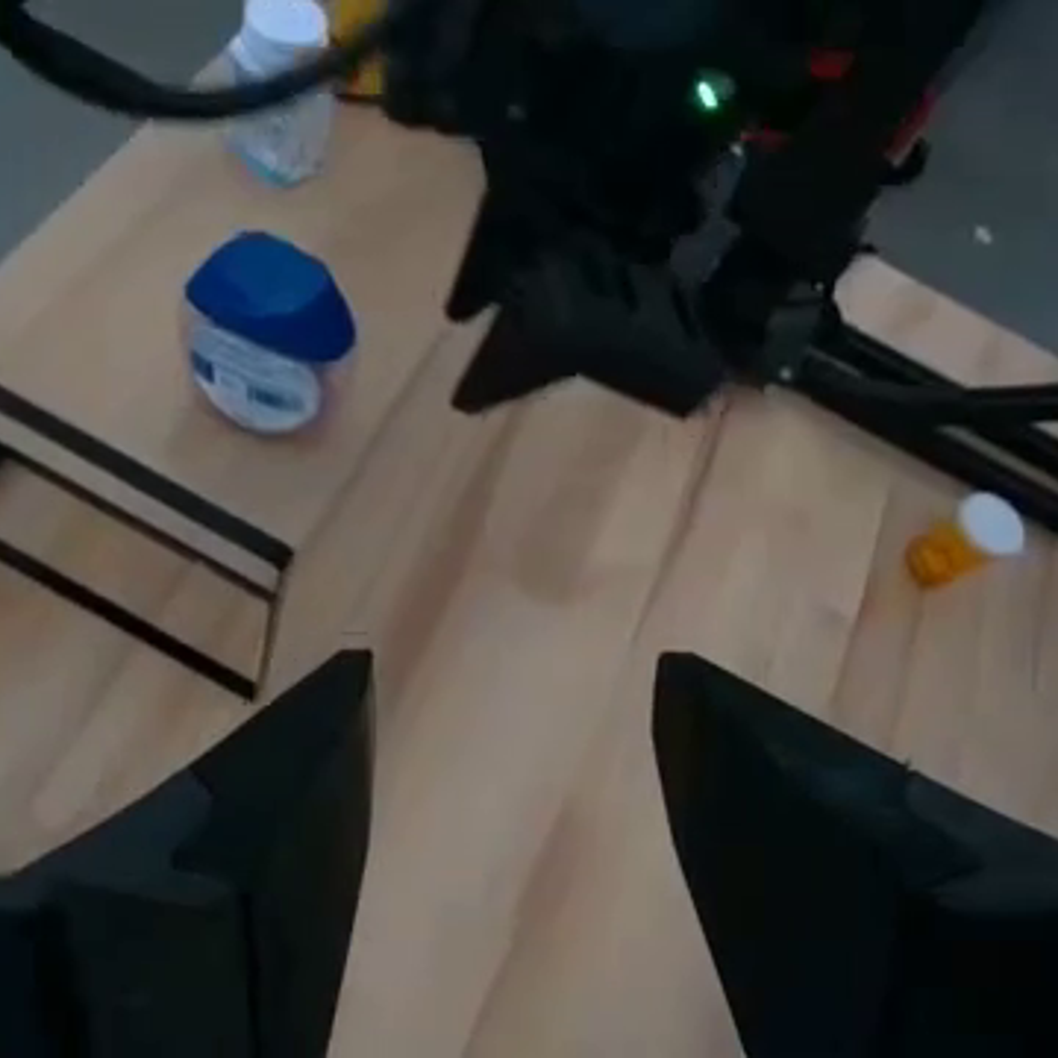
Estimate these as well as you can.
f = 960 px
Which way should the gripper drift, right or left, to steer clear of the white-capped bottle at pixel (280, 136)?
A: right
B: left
A

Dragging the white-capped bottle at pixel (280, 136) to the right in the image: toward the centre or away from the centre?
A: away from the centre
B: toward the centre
B

